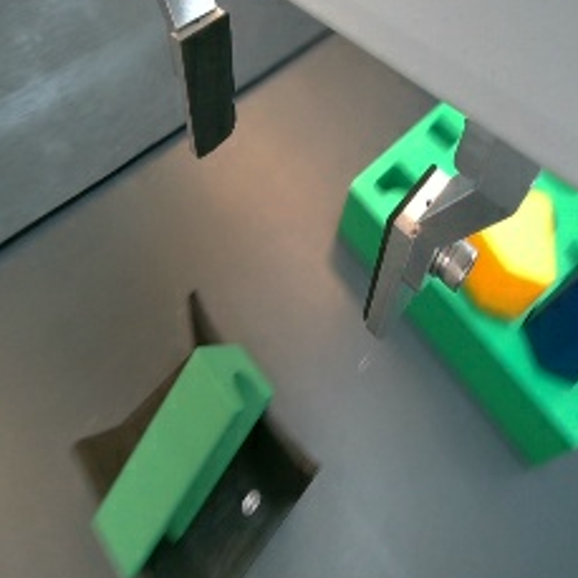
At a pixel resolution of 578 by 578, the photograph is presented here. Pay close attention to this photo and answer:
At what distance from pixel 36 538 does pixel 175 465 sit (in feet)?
0.444

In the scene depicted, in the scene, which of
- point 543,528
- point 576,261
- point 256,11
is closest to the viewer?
point 543,528

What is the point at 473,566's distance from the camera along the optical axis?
29.4 centimetres

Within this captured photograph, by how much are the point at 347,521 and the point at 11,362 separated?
27.7cm

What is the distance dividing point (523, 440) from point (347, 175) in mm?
247

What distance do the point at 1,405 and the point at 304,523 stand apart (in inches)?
9.37

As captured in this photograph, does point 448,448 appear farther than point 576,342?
Yes

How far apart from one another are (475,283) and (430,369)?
0.074 m

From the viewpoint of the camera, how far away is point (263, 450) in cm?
29.0

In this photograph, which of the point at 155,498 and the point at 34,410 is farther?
the point at 34,410

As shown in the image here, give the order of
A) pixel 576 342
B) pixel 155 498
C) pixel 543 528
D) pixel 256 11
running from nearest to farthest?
pixel 155 498 → pixel 576 342 → pixel 543 528 → pixel 256 11

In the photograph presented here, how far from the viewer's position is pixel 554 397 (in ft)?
0.991

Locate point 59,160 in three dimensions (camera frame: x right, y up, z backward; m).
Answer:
(-0.212, 0.089, -0.351)

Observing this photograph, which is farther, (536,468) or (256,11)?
(256,11)

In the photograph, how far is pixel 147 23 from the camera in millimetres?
388

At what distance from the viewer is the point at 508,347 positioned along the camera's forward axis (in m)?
0.314

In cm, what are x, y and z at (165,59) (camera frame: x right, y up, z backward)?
(-12.8, 17.9, -40.0)

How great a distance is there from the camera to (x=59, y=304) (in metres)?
0.325

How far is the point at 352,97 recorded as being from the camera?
481 millimetres

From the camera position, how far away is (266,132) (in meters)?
0.438

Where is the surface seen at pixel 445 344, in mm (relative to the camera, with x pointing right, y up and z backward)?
(136, -36, -348)

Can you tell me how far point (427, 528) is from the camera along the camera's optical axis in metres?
0.300

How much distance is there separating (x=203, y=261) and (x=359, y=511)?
8.13 inches
